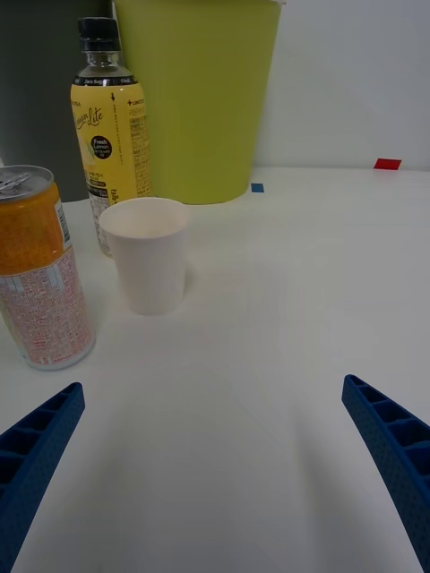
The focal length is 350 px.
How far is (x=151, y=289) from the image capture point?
0.919 ft

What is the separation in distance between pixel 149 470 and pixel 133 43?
1.395 ft

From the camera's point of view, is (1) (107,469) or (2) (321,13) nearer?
(1) (107,469)

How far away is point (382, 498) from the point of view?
188 millimetres

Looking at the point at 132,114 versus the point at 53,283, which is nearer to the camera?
the point at 53,283

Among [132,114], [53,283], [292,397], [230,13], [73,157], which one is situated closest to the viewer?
[53,283]

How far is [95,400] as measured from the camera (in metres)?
0.234

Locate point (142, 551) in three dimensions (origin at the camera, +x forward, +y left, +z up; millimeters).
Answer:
(167, 34, -127)

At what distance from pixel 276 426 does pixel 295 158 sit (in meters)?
0.523

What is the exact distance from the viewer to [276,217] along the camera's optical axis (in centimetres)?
46.1

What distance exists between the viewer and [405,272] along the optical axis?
362 millimetres

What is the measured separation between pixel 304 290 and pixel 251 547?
0.217m

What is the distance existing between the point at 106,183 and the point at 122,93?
7.7 cm

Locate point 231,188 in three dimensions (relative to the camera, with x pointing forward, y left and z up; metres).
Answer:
(0.494, -0.025, 0.139)

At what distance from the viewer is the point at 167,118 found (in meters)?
0.422

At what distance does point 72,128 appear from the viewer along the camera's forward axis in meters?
0.434

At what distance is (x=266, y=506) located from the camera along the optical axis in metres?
0.184

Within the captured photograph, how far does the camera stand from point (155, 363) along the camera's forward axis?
26.0 cm

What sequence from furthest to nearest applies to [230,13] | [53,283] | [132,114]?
[230,13]
[132,114]
[53,283]

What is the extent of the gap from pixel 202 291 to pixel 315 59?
435 mm

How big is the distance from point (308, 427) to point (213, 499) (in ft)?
0.240

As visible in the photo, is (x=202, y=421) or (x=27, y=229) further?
(x=202, y=421)

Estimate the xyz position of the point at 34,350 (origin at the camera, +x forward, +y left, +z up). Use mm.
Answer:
(234, 120, -42)
